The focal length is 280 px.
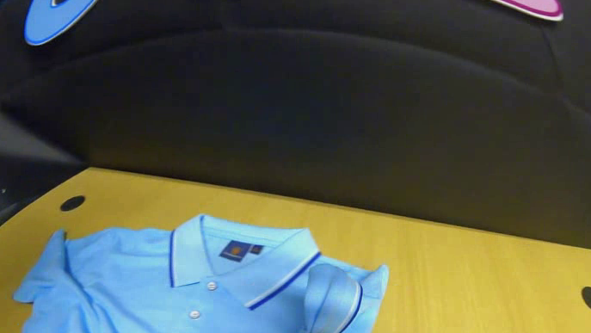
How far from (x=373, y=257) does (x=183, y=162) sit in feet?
1.004

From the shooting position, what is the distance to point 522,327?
15.2 centimetres

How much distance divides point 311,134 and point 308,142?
0.013 metres

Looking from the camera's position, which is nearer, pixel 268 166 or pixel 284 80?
pixel 284 80

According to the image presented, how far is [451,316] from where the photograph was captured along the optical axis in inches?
7.27

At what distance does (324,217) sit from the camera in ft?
1.140

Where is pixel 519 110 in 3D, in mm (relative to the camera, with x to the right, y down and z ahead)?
(222, -80, 211)

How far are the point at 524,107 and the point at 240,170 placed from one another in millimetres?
359

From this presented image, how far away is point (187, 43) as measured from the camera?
262mm

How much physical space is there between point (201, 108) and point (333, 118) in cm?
15.6

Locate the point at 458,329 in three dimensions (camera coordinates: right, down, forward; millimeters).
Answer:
(142, 153, 168)

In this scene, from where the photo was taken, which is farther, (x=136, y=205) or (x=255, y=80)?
(x=136, y=205)

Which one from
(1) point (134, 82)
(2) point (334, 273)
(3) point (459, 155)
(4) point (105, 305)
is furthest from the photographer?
(1) point (134, 82)

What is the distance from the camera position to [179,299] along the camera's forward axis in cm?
21.1

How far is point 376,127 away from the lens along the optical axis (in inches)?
10.98

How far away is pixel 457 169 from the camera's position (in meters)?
0.277

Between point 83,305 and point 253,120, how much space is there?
28.9 cm

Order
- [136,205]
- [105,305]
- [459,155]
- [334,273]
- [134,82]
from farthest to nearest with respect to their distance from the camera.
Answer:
1. [136,205]
2. [134,82]
3. [459,155]
4. [105,305]
5. [334,273]

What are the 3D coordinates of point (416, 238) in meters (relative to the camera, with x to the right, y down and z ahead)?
(0.145, 0.093, 0.297)

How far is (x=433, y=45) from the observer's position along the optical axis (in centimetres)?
20.9

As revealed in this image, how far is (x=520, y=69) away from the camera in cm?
18.7

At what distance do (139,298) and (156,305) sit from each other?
2.3 centimetres

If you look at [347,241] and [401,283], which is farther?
[347,241]
